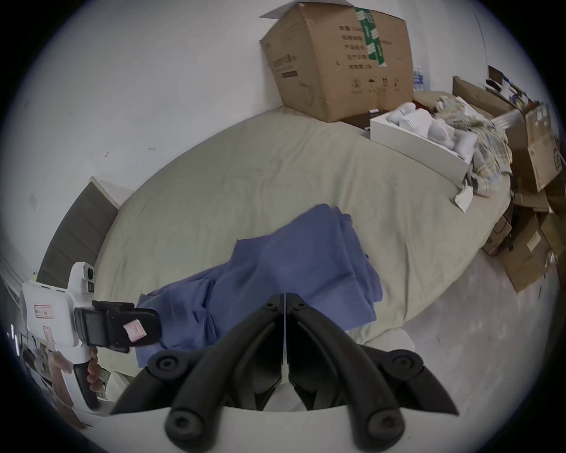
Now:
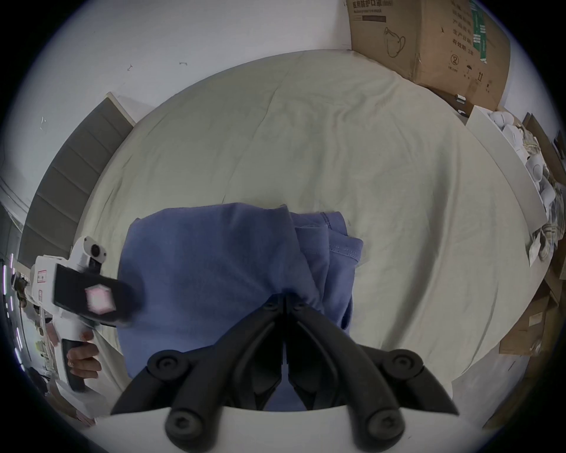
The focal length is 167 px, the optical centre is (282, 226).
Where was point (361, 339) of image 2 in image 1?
hidden
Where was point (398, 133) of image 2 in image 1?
[303, 181]
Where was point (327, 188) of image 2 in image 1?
[258, 235]
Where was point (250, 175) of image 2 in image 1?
[217, 238]
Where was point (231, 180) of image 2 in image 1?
[207, 243]
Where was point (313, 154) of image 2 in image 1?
[249, 217]
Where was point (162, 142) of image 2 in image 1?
[153, 223]
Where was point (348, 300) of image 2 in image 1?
[275, 288]
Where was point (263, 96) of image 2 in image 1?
[217, 178]
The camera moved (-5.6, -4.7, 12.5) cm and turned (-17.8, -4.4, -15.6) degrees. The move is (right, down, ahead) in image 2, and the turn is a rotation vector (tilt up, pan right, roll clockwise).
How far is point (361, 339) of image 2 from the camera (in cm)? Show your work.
Match in image 1: hidden, so can't triangulate
Depth by eye ≈ 10.4 cm
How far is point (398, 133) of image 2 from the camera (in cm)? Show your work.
Match in image 1: (303, 181)
Lens distortion: too large to triangulate
Depth by eye ≈ 18.0 cm
